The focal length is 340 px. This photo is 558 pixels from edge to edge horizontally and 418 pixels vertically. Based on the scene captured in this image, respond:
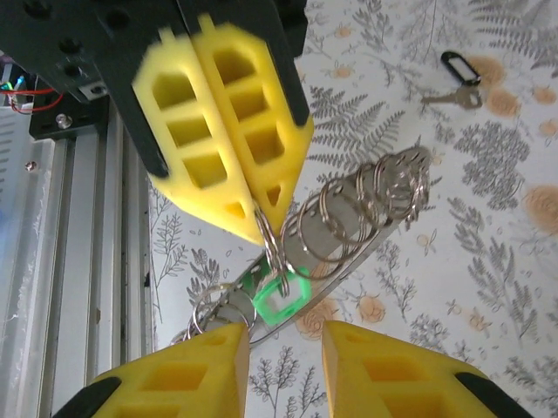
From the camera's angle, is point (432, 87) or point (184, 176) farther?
point (432, 87)

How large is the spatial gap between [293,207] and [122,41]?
191mm

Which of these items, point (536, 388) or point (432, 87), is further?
point (432, 87)

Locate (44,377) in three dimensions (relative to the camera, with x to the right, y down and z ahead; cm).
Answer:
(-16.1, 11.5, 22.8)

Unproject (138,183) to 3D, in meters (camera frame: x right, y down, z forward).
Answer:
(-0.125, -0.022, 0.296)

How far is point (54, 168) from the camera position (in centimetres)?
30.2

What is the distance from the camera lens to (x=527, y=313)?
0.739ft

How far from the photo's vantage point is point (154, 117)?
0.09 m

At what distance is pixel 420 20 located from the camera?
356mm

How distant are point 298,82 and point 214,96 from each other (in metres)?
0.03

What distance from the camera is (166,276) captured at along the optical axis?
253 mm

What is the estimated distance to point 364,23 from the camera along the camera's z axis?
35.9cm

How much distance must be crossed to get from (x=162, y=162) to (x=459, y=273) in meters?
0.22

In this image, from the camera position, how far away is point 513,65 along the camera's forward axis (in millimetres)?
321

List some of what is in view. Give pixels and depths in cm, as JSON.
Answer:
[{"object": "worktop", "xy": [488, 288], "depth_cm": 23.4}]

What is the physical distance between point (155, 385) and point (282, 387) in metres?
0.17

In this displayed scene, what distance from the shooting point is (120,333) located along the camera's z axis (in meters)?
0.24

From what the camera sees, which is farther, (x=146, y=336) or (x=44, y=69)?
(x=146, y=336)
